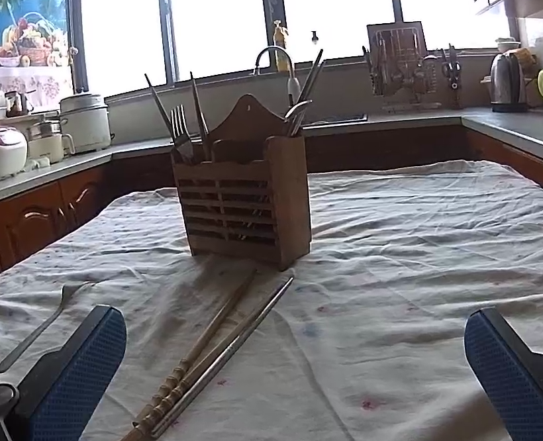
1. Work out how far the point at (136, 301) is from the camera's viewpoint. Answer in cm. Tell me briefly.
Maybe 39 centimeters.
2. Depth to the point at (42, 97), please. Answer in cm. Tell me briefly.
Approximately 206 centimeters.
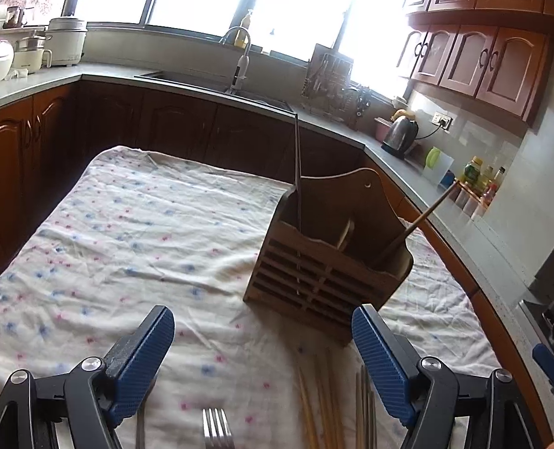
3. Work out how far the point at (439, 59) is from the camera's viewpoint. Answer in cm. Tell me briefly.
Maybe 115 centimeters.
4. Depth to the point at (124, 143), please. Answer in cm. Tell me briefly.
Approximately 118 centimeters.
